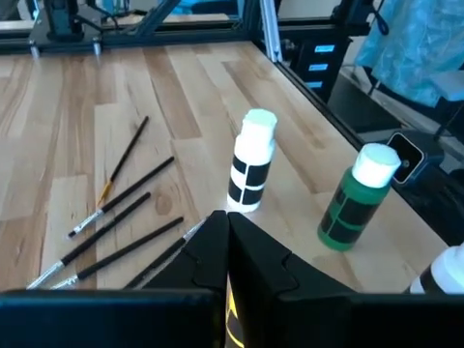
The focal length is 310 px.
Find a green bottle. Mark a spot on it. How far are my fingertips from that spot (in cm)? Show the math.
Where the fingertips would meet: at (227, 231), depth ≈ 11.0 cm
Green bottle: at (362, 189), depth ≈ 23.2 cm
Forward = object depth - fingertip depth = 23.2 - 11.0 = 12.2 cm
Right of the fingertips ≈ 11.2 cm
Down from the fingertips ≈ -0.9 cm
Distance = √(forward² + right² + down²) = √(12.2² + 11.2² + (-0.9)²) = 16.6 cm
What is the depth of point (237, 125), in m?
0.42
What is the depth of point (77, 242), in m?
0.28
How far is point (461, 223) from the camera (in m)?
0.29
